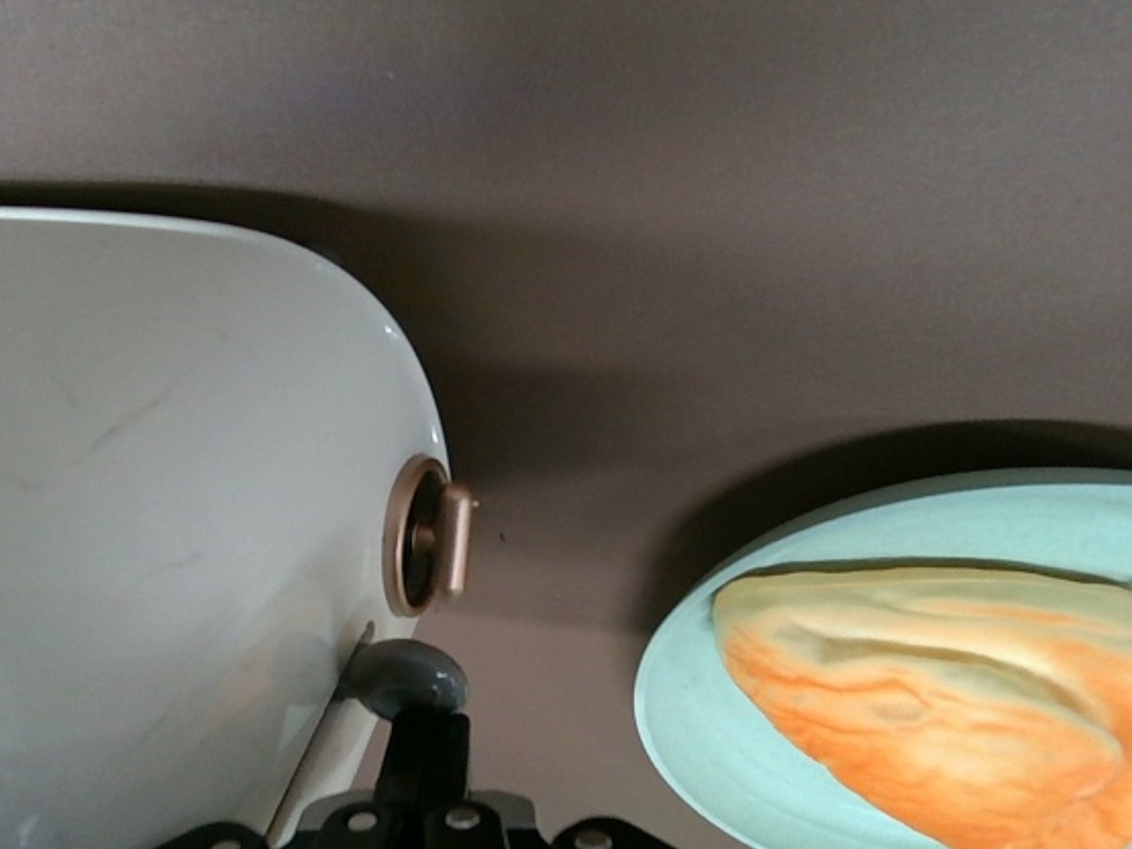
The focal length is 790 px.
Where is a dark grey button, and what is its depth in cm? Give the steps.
Position in the image: (402, 678)
Edges: (348, 663), (463, 701)
Size in the image = sqrt((463 - 348)^2 + (701 - 663)^2) = 121 px
Actual size: about 2.4 cm
Distance from the camera = focal length * actual size / size in the image = 790 * 2.4 / 121 = 15.7 cm
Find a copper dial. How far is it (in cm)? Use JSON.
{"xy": [433, 539], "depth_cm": 18.9}
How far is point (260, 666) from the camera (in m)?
0.132
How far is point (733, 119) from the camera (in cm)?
15.5
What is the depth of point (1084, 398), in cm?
17.3
